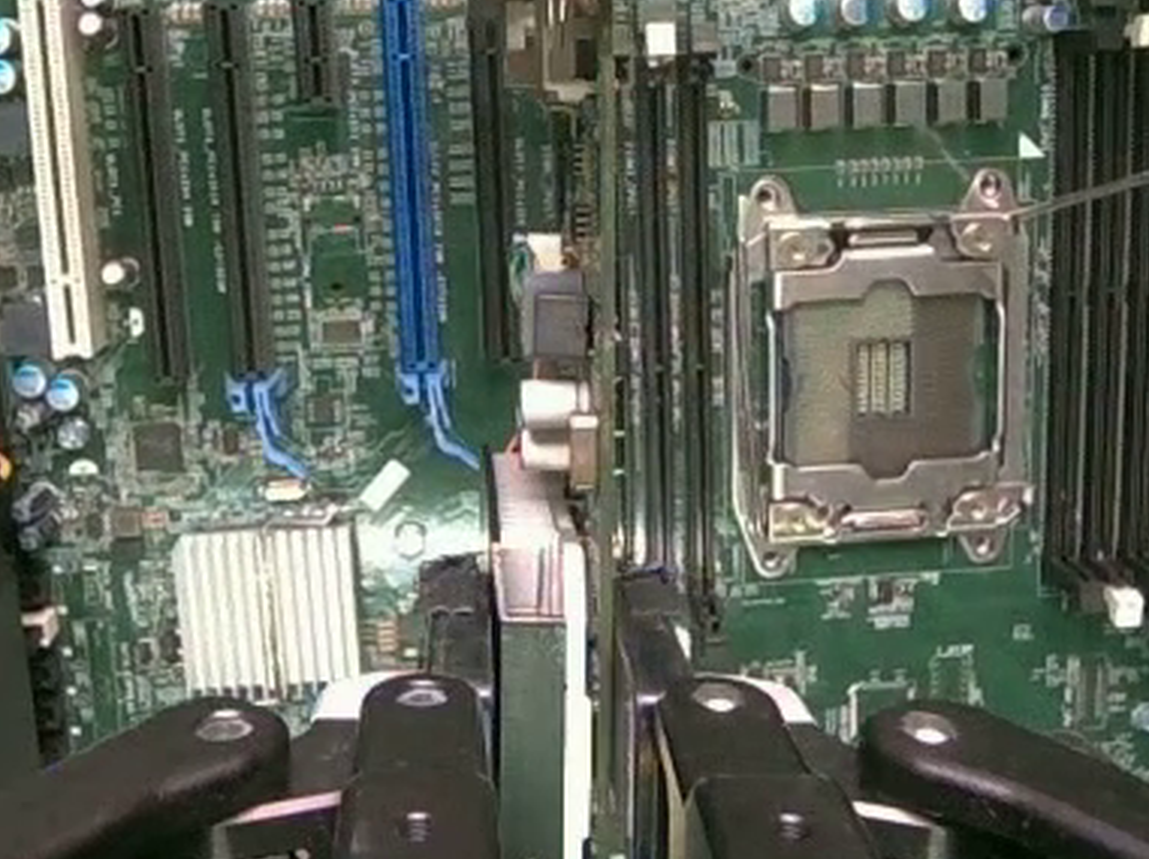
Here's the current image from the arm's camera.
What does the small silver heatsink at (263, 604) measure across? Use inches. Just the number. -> 1.7
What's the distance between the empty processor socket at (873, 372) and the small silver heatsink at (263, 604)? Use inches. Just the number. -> 6.4
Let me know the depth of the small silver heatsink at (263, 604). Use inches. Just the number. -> 11.7
